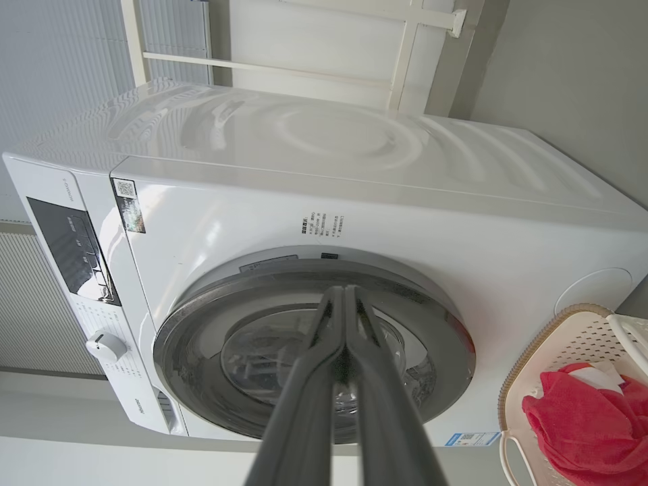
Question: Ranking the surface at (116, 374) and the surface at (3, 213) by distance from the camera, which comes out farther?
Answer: The surface at (3, 213)

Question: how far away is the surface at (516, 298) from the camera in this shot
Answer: 45 centimetres

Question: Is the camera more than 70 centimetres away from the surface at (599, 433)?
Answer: Nope

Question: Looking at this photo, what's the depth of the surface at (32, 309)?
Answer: 156 centimetres

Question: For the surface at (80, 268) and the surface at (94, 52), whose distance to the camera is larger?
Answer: The surface at (94, 52)

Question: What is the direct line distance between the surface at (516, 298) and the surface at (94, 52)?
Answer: 135 centimetres

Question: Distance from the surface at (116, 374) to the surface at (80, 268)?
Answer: 25 centimetres

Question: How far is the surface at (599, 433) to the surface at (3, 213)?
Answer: 200 centimetres

